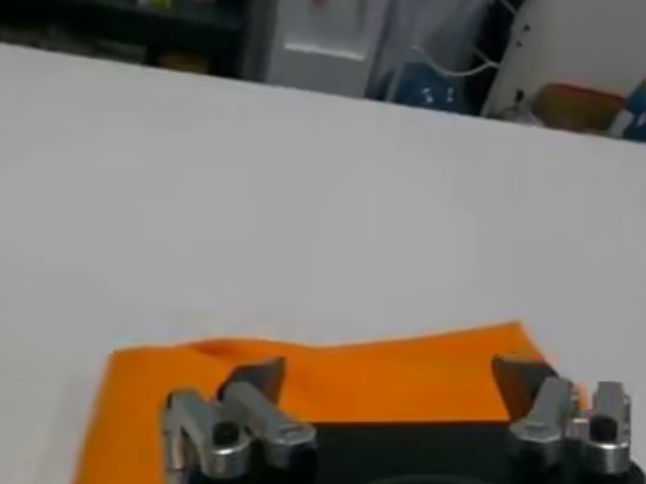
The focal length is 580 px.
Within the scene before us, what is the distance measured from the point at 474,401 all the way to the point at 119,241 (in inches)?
9.88

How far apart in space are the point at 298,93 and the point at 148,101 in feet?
0.51

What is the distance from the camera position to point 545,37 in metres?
2.04

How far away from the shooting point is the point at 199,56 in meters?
1.85

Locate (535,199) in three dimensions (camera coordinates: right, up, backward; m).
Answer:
(0.208, 0.042, -0.548)

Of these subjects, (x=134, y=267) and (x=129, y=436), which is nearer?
(x=129, y=436)

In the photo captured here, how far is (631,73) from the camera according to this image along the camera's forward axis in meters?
2.18

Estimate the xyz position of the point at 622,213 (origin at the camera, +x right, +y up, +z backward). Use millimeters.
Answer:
(309, 29, -569)

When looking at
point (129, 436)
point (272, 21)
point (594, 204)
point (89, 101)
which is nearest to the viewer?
point (129, 436)

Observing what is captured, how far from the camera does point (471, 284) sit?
430 mm

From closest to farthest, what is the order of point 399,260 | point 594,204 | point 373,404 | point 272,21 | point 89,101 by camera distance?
1. point 373,404
2. point 399,260
3. point 89,101
4. point 594,204
5. point 272,21

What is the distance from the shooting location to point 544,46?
2063 millimetres

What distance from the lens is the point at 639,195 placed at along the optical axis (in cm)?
60.6

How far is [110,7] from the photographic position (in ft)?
4.98

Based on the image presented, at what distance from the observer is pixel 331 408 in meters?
0.32

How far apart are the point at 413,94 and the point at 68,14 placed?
99.9 centimetres

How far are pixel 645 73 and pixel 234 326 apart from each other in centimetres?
238.8

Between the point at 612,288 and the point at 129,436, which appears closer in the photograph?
the point at 129,436

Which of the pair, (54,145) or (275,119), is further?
(275,119)

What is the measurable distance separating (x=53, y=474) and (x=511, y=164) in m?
0.49

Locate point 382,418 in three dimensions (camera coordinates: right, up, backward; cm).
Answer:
(3.4, -9.9, -32.0)

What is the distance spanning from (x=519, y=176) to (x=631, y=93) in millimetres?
2036

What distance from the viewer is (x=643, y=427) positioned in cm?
35.6
